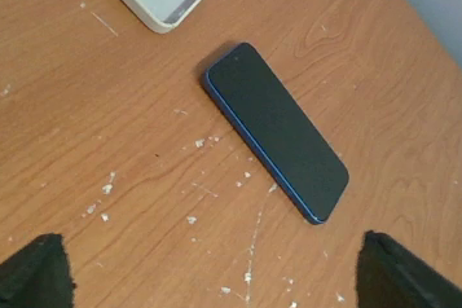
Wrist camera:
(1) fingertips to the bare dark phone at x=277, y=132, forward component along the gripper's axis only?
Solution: roughly 0.269 m
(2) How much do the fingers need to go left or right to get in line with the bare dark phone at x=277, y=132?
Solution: right: 0.051 m
